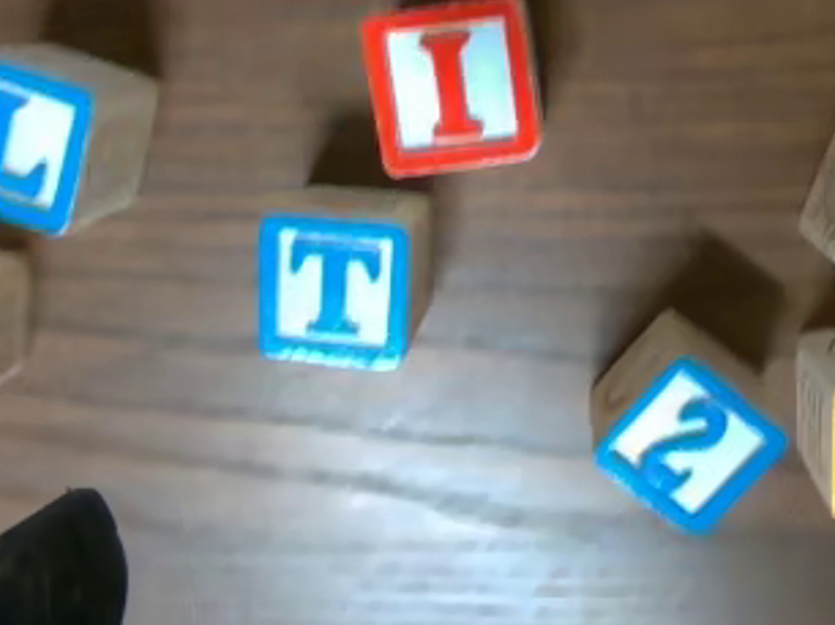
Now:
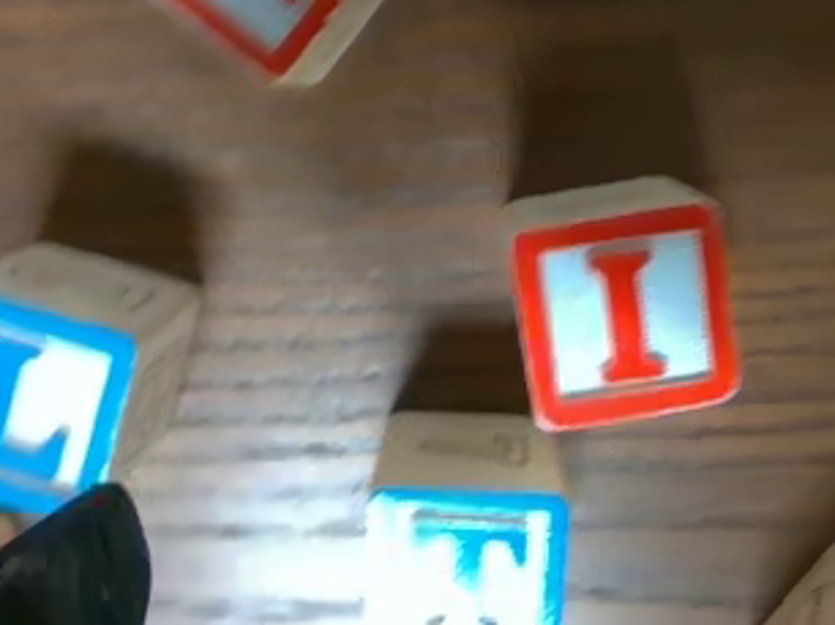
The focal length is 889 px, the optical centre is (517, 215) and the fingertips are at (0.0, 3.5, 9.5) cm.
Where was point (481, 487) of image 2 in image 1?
[343, 217]
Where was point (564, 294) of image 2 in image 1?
[403, 68]
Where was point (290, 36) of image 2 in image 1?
out of view
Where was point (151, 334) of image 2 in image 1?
[110, 98]
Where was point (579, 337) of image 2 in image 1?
[416, 102]
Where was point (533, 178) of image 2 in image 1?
out of view
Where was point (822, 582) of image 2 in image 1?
[645, 337]
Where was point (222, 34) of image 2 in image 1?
out of view
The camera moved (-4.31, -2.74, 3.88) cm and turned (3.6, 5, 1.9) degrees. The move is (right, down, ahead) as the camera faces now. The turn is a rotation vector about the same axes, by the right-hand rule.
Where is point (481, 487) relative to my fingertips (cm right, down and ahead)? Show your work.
Same point in image 1: (343, 217)
Lens distortion: small
Without the rotation = (343, 217) rotated by (-3.6, -5, -1.9) degrees = (261, 281)
Parallax in x = 261 − 481 = -220 px
Pixels from centre = 261 − 517 = -256 px
Depth = (focal length × move right − pixels from centre × move ahead) / parallax = (889 × (-4.31) − (-256) × 3.88) / (-220) = (-3831.59 − (-993.28)) / (-220) = -2838.31 / (-220) = 12.9 cm
Right of the camera = (x − centre x) × depth / focal length = (481 − 517) × 12.9 / 889 = -0.5 cm
Down from the camera = (y − centre y) × depth / focal length = (487 − 215) × 12.9 / 889 = 3.9 cm
Offset = (right, down, depth) − fingertips = (-0.5, 3.9, 12.9) − (0.0, 3.5, 9.5) = (-0.5, 0.4, 3.4) cm
Would closing now pinch that exact spot? no
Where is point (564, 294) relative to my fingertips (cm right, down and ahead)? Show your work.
Same point in image 1: (403, 68)
Lens distortion: small
Without the rotation = (403, 68) rotated by (-3.6, -5, -1.9) degrees = (320, 128)
Parallax in x = 320 − 564 = -244 px
Pixels from centre = 320 − 517 = -197 px
Depth = (focal length × move right − pixels from centre × move ahead) / parallax = (889 × (-4.31) − (-197) × 3.88) / (-244) = (-3831.59 − (-764.36)) / (-244) = -3067.23 / (-244) = 12.6 cm
Right of the camera = (x − centre x) × depth / focal length = (564 − 517) × 12.6 / 889 = 0.7 cm
Down from the camera = (y − centre y) × depth / focal length = (294 − 215) × 12.6 / 889 = 1.1 cm
Offset = (right, down, depth) − fingertips = (0.7, 1.1, 12.6) − (0.0, 3.5, 9.5) = (0.7, -2.4, 3.1) cm
Would closing now pinch that exact spot? no
